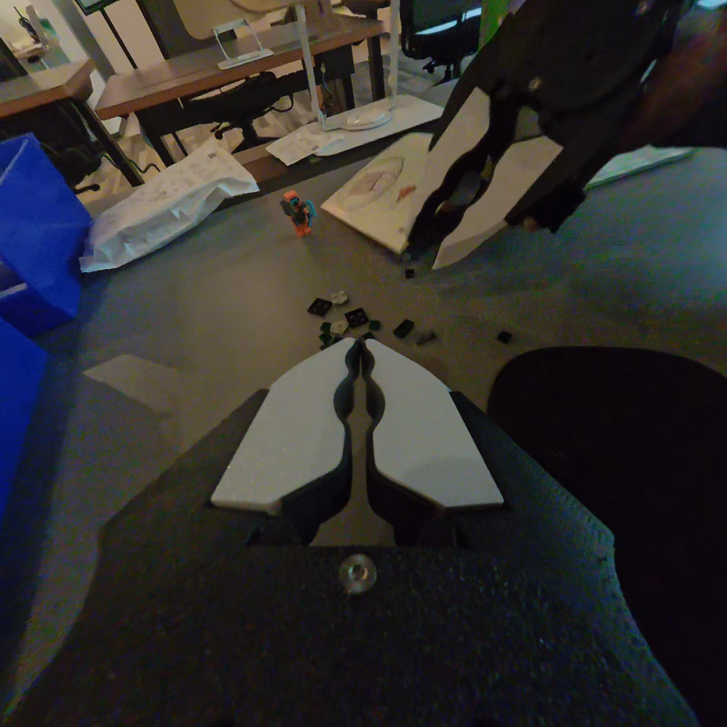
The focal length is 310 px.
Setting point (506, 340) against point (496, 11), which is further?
point (496, 11)

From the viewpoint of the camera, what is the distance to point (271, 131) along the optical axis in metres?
2.759

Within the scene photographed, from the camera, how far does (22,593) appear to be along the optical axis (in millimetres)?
170

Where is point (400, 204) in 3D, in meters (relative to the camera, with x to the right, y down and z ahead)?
(0.039, -0.167, 0.319)

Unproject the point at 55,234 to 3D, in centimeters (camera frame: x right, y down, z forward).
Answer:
(-34.3, -14.3, 33.9)

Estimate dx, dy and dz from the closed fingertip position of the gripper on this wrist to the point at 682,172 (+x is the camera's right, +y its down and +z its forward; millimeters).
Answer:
(315, -179, 156)

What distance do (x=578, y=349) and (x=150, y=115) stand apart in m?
1.891

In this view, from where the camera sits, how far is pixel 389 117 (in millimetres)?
498

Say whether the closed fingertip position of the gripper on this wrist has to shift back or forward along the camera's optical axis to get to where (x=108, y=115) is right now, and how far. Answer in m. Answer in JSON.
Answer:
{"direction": "forward", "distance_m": 1.065}

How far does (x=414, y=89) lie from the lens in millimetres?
2792

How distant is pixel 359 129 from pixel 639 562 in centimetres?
60.0

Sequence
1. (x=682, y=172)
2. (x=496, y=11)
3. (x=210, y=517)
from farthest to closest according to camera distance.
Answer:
1. (x=496, y=11)
2. (x=682, y=172)
3. (x=210, y=517)

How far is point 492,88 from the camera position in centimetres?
17.8

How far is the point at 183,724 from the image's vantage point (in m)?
0.036

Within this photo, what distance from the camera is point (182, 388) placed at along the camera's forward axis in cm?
24.0

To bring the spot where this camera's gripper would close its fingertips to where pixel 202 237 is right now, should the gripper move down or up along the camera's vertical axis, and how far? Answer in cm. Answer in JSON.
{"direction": "up", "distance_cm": 14.8}

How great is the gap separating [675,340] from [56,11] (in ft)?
18.054

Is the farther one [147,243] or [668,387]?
[147,243]

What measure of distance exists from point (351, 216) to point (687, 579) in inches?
14.14

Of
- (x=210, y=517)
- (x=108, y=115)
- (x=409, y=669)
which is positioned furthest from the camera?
(x=108, y=115)

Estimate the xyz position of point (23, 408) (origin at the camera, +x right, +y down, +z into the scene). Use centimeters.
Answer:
(-26.4, 3.5, 23.7)

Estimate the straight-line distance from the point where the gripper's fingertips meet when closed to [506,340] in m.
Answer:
0.125

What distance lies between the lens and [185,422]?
221mm

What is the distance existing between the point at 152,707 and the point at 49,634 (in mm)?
206

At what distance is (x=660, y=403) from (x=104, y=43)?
5.994 metres

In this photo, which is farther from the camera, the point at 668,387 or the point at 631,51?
the point at 668,387

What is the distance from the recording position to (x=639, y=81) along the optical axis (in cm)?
13.9
